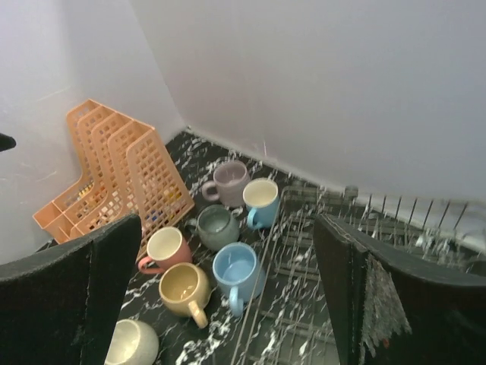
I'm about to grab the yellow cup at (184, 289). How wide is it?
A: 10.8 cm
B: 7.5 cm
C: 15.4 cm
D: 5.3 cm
A: 10.8 cm
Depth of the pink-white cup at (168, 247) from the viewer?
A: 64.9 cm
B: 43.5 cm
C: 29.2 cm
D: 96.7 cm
A: 64.9 cm
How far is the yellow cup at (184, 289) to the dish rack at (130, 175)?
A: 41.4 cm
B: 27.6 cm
B: 27.6 cm
